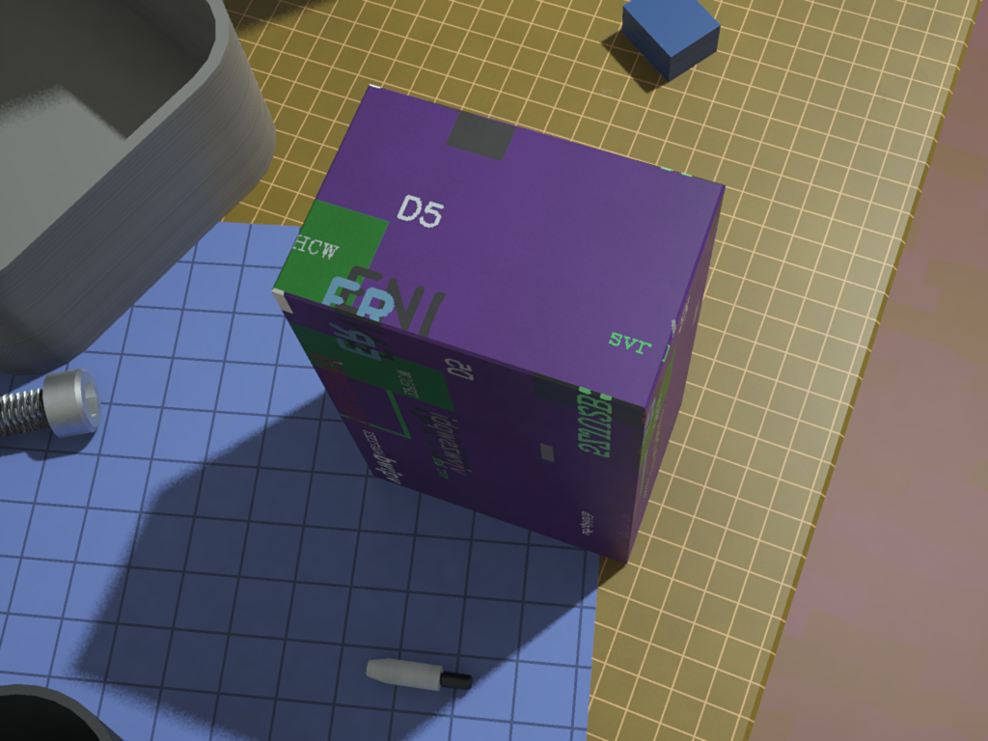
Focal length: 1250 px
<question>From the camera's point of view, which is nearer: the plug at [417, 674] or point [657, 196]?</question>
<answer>point [657, 196]</answer>
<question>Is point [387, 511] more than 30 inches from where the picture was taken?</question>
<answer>no</answer>
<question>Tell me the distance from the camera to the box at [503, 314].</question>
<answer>12.1 inches</answer>
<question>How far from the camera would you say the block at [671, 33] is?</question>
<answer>20.1 inches</answer>
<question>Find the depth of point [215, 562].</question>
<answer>18.1 inches</answer>
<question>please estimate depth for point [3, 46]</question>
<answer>21.6 inches</answer>
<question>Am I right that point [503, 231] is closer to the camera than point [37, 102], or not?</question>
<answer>yes</answer>
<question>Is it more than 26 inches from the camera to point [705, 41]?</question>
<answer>no</answer>
